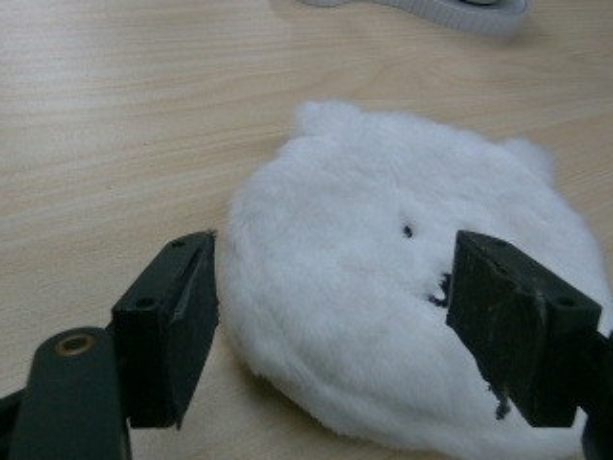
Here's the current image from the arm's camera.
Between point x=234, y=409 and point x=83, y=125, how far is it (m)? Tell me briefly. Straight line: 0.129 m.
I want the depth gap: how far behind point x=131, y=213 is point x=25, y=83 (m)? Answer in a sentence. Point x=25, y=83 sits 0.026 m further back.
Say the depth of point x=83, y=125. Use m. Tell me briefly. 0.168 m.
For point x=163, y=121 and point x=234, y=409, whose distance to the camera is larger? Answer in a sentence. Point x=163, y=121 is further.
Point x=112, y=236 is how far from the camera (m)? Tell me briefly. Around 0.140 m.
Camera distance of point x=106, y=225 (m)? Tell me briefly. 0.142 m, roughly.
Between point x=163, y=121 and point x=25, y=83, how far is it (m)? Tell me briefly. Somewhere around 0.060 m.
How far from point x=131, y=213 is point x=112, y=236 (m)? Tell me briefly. 0.012 m
